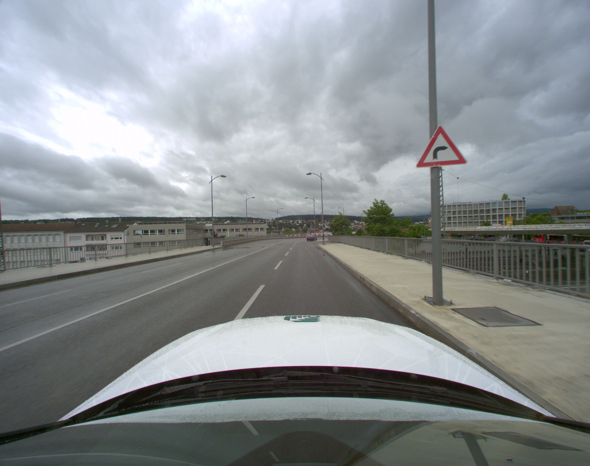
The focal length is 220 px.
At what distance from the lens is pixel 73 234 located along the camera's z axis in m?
58.1

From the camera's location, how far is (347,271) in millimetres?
8478

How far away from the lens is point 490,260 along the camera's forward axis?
569cm

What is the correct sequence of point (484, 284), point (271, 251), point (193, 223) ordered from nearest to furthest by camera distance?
point (484, 284) < point (271, 251) < point (193, 223)

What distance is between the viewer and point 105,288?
6.62m

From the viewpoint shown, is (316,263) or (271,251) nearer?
(316,263)

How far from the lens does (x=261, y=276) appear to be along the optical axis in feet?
25.7

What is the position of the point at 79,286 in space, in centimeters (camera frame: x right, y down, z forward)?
(-724, 177, 728)

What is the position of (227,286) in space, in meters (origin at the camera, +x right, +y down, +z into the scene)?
(-2.10, 1.58, 6.47)

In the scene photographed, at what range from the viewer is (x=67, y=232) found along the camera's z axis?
190 ft

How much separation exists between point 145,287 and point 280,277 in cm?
402

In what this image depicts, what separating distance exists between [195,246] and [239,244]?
7003 mm

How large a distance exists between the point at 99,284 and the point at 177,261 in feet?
22.4

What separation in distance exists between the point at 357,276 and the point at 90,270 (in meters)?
12.3

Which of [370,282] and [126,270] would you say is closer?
[370,282]

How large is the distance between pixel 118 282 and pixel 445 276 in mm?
10311

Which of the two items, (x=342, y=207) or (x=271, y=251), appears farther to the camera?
(x=342, y=207)

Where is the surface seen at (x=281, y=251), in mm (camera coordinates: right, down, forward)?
(-1475, 1662, 18797)

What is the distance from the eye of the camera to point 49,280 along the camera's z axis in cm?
870

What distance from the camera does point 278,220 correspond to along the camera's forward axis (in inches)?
2490

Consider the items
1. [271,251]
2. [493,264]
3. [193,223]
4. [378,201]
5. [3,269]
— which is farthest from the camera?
[193,223]

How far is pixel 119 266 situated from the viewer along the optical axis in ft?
40.0

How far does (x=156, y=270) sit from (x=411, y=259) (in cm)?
1149
